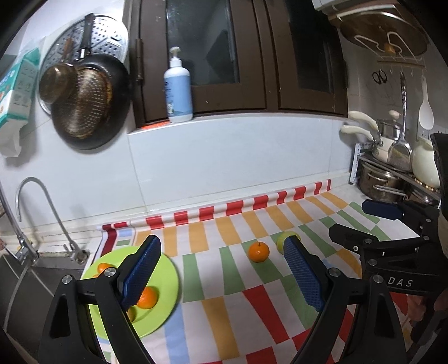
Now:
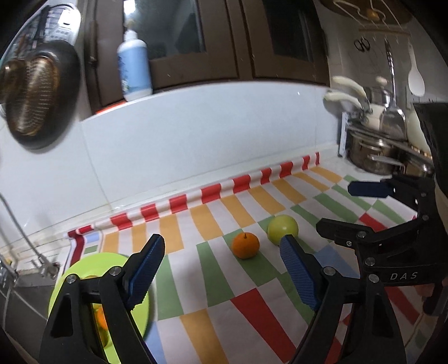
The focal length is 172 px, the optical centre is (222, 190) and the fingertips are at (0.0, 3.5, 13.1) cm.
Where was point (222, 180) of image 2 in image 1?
[244, 198]
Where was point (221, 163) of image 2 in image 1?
[245, 183]
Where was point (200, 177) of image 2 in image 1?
[227, 193]
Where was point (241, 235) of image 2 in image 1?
[256, 244]
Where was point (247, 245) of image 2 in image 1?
[260, 252]
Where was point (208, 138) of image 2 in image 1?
[237, 161]
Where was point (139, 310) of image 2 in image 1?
[169, 293]
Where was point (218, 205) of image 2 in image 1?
[239, 218]
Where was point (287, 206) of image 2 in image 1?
[296, 225]
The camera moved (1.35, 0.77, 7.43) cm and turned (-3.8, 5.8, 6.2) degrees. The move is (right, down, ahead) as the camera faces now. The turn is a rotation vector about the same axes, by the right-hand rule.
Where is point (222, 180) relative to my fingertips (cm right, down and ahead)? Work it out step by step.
In image 1: (244, 198)
Lens distortion: small
Without the rotation = (244, 198) rotated by (3.8, -5.8, -6.2) degrees = (227, 185)
Parallax in x = 227 - 222 = 5 px, too small to triangulate
Depth ~ 38.0 cm
Right of the camera = (x - centre x) * depth / focal length = (222 - 222) * 38.0 / 172 = 0.0 cm
Down from the camera = (y - centre y) * depth / focal length = (180 - 190) * 38.0 / 172 = -2.2 cm
From the fingertips = (right, down, depth) - fingertips = (0.0, -2.2, 38.0) - (0.0, 3.5, 13.1) = (0.0, -5.7, 24.9) cm
Is that point where the fingertips would close? no
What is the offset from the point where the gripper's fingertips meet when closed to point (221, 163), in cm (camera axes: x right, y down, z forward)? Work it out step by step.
In image 1: (245, 183)
Lens distortion: small
Without the rotation = (245, 183) rotated by (3.8, -5.8, -6.2) degrees = (226, 170)
Parallax in y = 170 - 163 = 7 px, too small to triangulate
Depth ~ 38.2 cm
Right of the camera = (x - centre x) * depth / focal length = (221 - 222) * 38.2 / 172 = -0.2 cm
Down from the camera = (y - centre y) * depth / focal length = (163 - 190) * 38.2 / 172 = -6.0 cm
From the fingertips = (right, down, depth) - fingertips = (-0.2, -6.0, 38.2) - (0.0, 3.5, 13.1) = (-0.2, -9.5, 25.1) cm
Is that point where the fingertips would close? no
